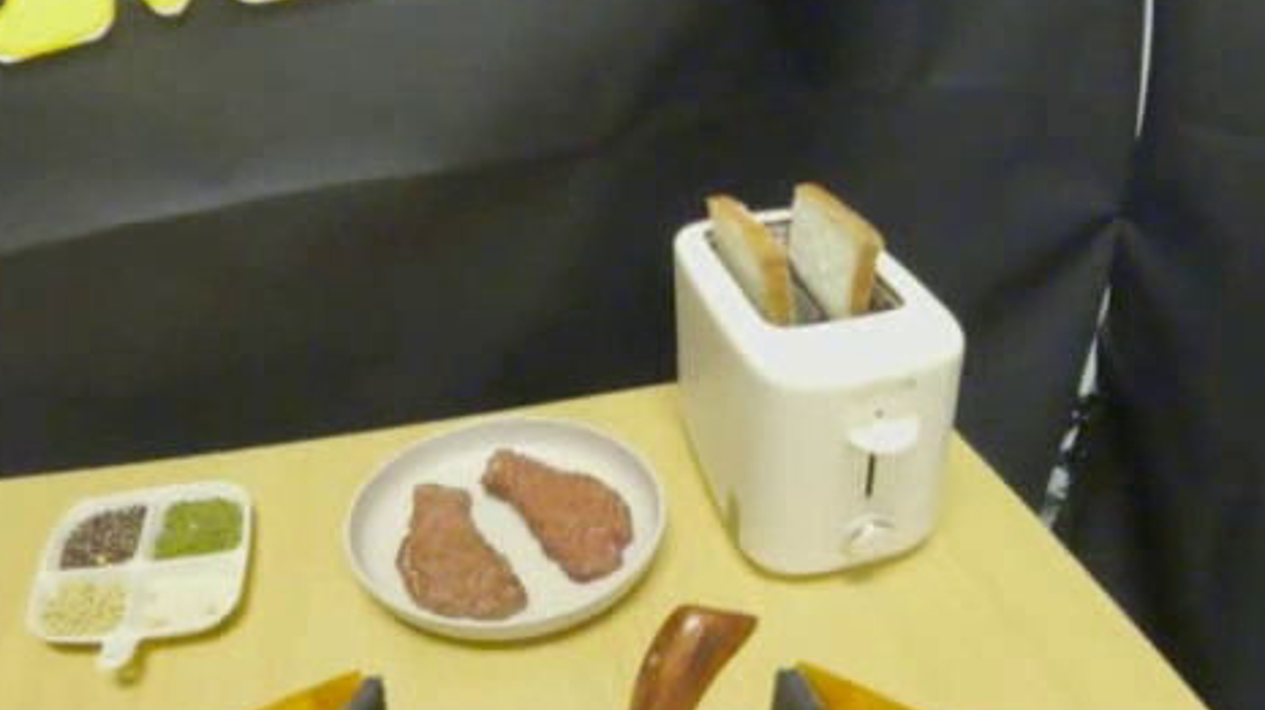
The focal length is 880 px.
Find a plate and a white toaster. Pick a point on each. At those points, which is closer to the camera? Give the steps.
Plate: at (442, 458), depth ≈ 60.6 cm
White toaster: at (817, 403), depth ≈ 43.1 cm
Comparison: 43.1 < 60.6
Answer: white toaster
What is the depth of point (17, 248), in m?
0.633
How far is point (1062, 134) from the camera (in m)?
0.799
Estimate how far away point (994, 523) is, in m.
0.519
